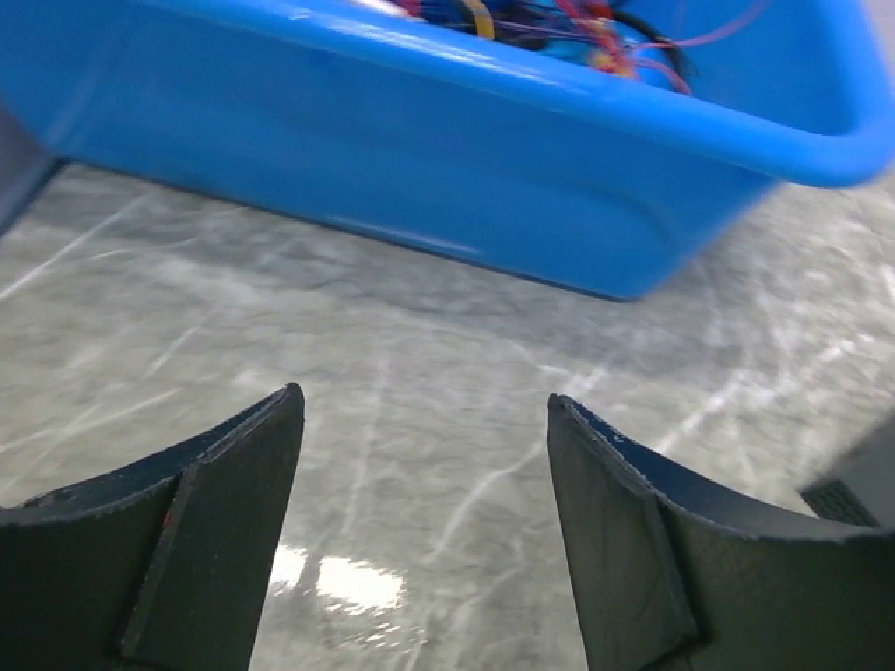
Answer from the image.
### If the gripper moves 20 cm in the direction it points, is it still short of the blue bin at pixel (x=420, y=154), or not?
no

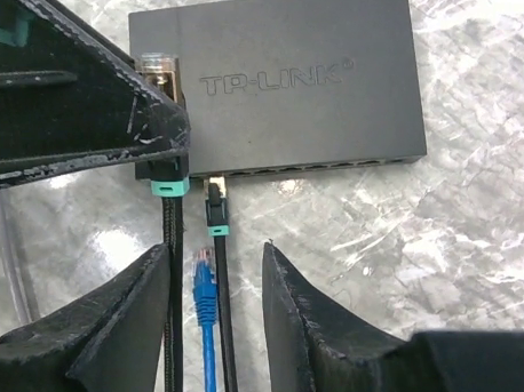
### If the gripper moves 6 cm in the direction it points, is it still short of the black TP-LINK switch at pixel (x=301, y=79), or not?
yes

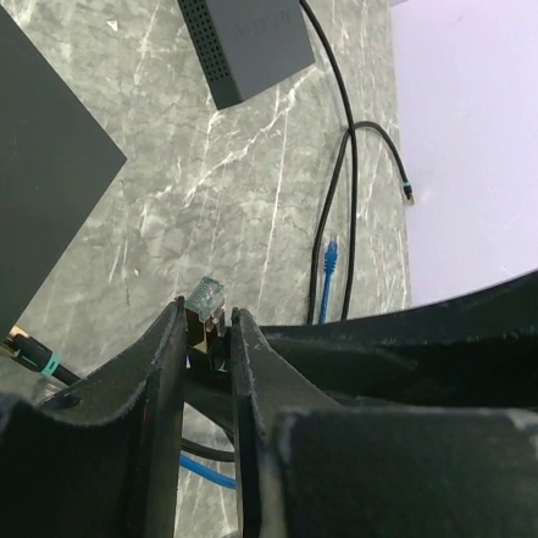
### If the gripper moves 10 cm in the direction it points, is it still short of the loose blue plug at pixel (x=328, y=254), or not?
yes

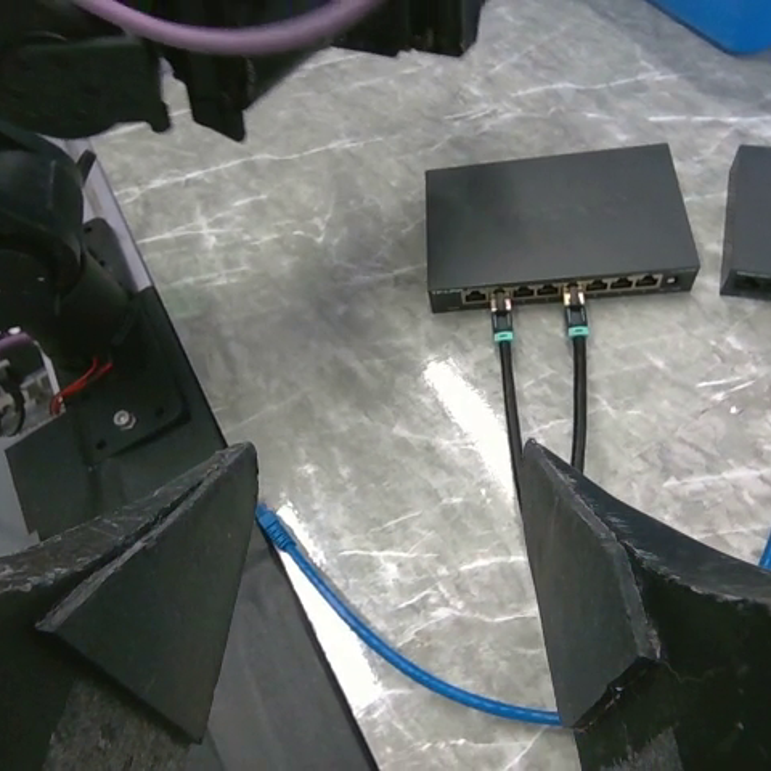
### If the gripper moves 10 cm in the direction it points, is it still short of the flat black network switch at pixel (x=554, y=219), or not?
yes

